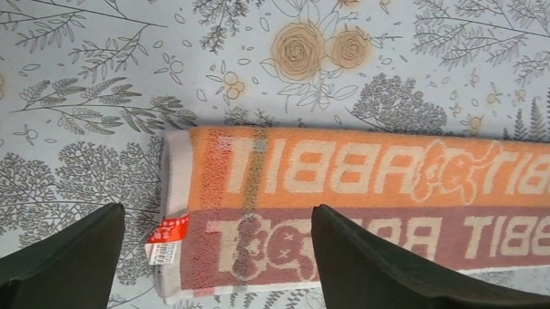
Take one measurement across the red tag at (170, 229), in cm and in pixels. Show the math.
Actual span: about 2.3 cm
Endpoints: (153, 233), (188, 226)
Apparent span = sqrt((188 - 153)^2 + (233 - 226)^2) = 36 px
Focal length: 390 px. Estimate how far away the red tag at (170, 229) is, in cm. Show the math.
Depth = focal length * actual span / apparent span = 390 * 2.3 / 36 = 24.9 cm
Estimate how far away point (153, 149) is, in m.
0.257
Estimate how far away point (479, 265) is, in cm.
36.0
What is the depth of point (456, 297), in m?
0.062
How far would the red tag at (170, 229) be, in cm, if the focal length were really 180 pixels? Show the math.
Depth = focal length * actual span / apparent span = 180 * 2.3 / 36 = 11.5 cm
